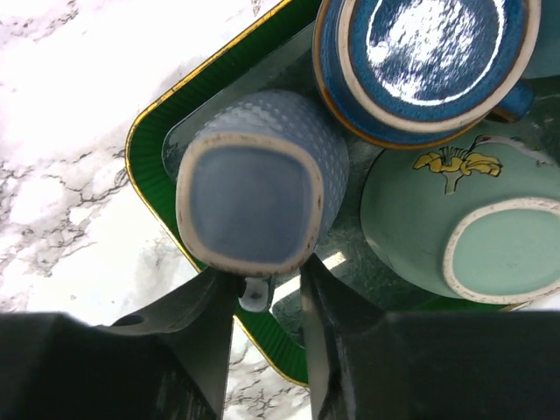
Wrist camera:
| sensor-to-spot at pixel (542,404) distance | 3 cm |
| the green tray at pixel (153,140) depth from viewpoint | 18 cm |
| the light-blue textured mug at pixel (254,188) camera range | 10 cm |
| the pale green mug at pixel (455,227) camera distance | 12 cm |
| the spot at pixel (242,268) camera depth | 11 cm |
